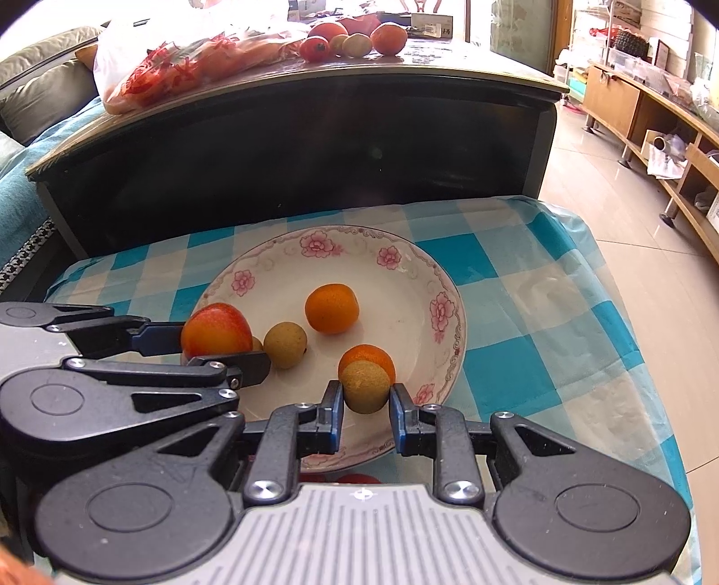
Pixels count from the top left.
Question: how far apart the surface at x=394, y=94 and the surface at x=412, y=443
Answer: Going straight from the surface at x=394, y=94 to the surface at x=412, y=443 covers 0.247 m.

Question: What's the z-distance of the small brown longan located at x=365, y=385 from the camera?
Answer: The distance between the lens and the small brown longan located at x=365, y=385 is 0.132 m.

Question: Find a dark table and give the pixel.
Answer: x=314, y=134

Question: Given the surface at x=549, y=322 and the surface at x=365, y=389, return the one closer to the camera.
Answer: Between the surface at x=549, y=322 and the surface at x=365, y=389, the one more in the foreground is the surface at x=365, y=389.

Question: Camera-to-loose longan located at x=285, y=345 range?
Answer: The camera is separated from the loose longan located at x=285, y=345 by 0.193 m.

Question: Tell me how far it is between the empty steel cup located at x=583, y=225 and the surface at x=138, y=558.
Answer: I can't find the empty steel cup in this picture.

